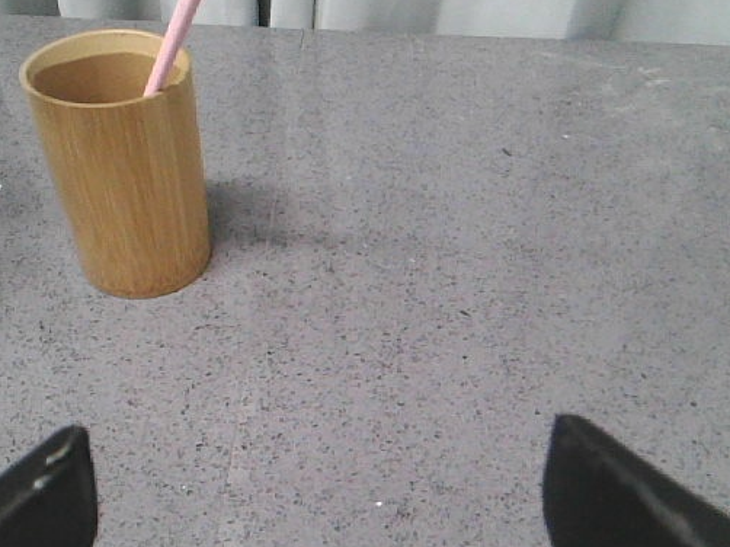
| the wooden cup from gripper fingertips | 10 in |
